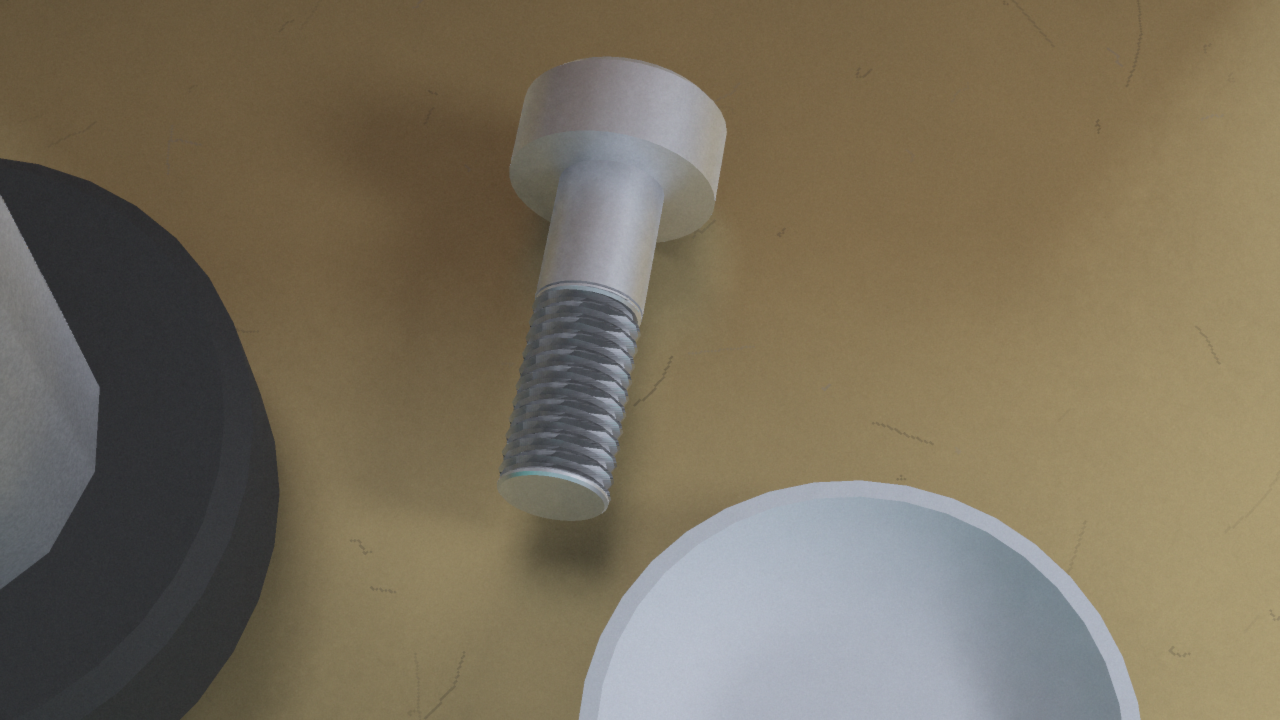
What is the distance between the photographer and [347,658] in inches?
15.25

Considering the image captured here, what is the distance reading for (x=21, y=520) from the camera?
13.66 inches

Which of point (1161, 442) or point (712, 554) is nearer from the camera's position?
point (712, 554)

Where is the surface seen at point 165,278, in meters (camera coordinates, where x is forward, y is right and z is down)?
(0.383, -0.081, -0.014)

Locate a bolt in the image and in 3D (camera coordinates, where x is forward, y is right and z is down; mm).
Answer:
[607,213], at (394, -6, -26)

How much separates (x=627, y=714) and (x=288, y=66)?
15.5 centimetres

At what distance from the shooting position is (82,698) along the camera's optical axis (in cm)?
35.0

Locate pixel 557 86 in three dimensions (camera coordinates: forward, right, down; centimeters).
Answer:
(40.0, -1.5, -4.9)

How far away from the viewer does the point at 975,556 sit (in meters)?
0.38

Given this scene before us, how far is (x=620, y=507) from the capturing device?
0.40 meters

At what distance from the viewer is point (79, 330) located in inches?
14.89

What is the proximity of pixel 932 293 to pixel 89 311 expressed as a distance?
153mm

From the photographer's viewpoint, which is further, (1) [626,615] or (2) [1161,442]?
(2) [1161,442]

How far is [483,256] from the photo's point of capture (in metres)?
0.42

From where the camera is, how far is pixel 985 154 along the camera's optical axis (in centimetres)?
43.2

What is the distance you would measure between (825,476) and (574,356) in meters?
0.05

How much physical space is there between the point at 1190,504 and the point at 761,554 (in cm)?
7.9

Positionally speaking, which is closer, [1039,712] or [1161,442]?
[1039,712]
